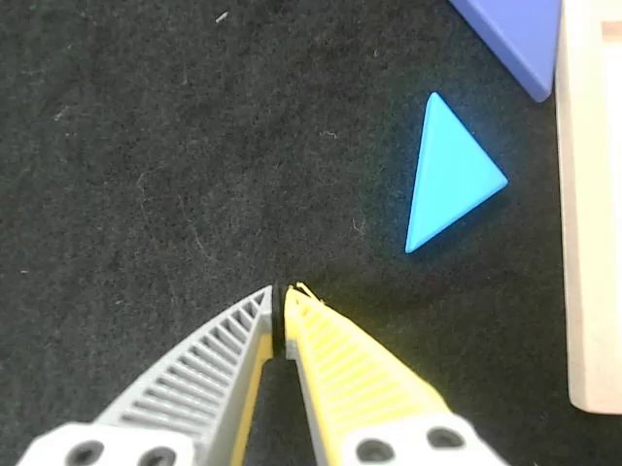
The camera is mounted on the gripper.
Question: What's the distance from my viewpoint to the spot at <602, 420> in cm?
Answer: About 12.6 centimetres.

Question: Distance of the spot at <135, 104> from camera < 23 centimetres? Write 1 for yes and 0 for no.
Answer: 1

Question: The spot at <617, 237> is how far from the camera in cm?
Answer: About 12.5 centimetres.

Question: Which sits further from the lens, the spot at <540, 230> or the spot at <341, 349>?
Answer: The spot at <540, 230>.

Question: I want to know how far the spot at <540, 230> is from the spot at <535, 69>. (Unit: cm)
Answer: About 4.7 centimetres.

